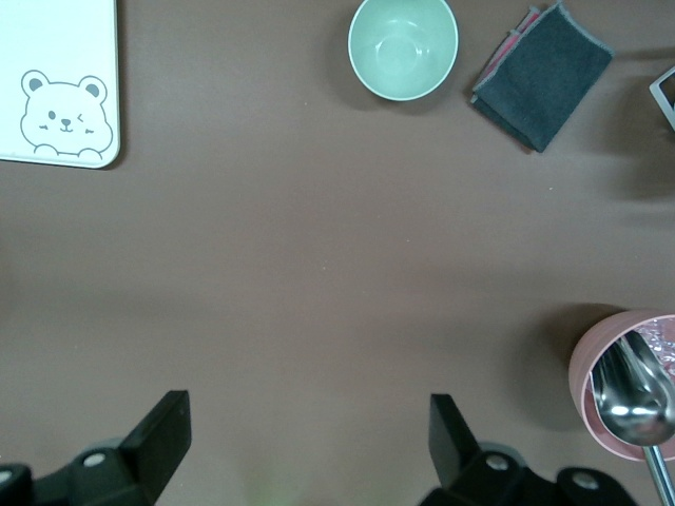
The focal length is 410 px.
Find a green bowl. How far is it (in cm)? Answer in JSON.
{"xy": [404, 41], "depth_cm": 47.9}
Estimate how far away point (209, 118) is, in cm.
51.2
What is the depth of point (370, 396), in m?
0.596
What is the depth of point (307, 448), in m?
0.616
